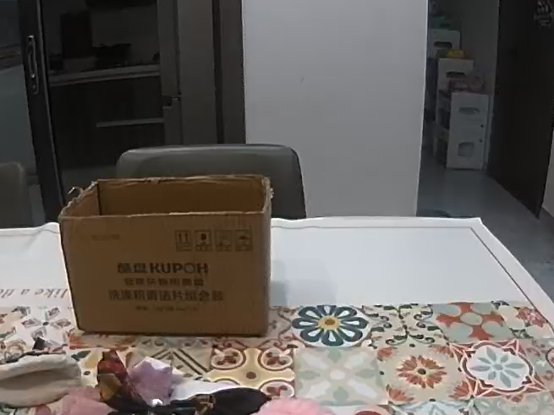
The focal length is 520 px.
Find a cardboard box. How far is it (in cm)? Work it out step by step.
Location: (169, 263)
Opposite edges: (63, 255), (270, 255)
Apparent size = 270 - 63 = 207 px
Real size ≈ 23.6 cm
Depth = focal length * real size / apparent size = 520 * 23.6 / 207 = 59.3 cm
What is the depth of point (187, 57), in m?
1.777
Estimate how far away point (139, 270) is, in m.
0.572
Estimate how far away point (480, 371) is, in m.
0.538
